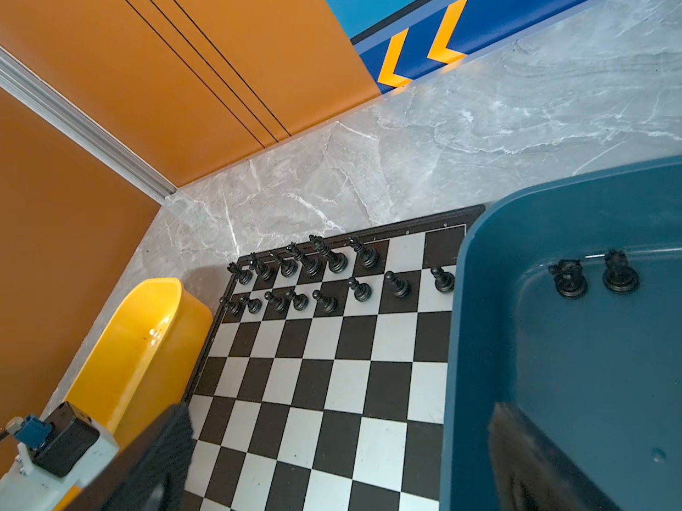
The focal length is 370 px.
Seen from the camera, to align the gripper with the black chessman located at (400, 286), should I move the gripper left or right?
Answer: Right.
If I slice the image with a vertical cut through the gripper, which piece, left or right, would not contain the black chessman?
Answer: Left.
